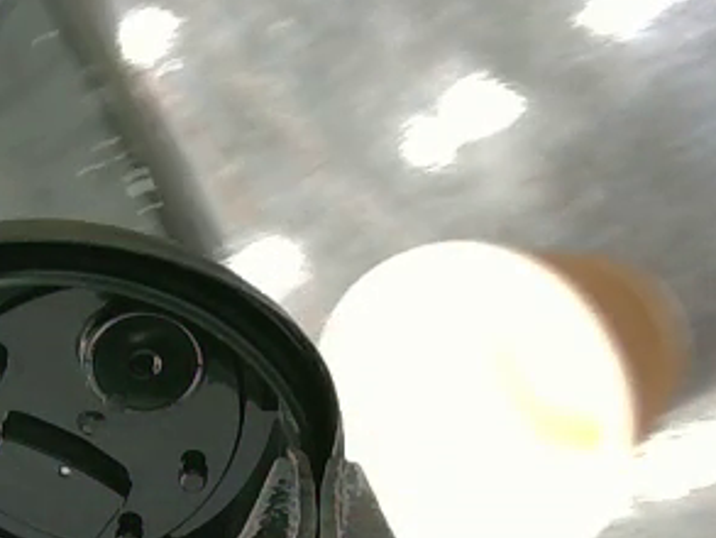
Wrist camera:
Query: depth from camera for the surface at (64,460)
In millimeters, please.
Result: approx. 155 millimetres
Query: In terms of distance from the camera, by what margin does the surface at (524,231) exceed the round black lid located at (35,429) (millimeters)?
Result: approx. 177 millimetres
Query: How far off is the surface at (404,42) from whoever took this picture (millimeters)?
Result: approx. 350 millimetres
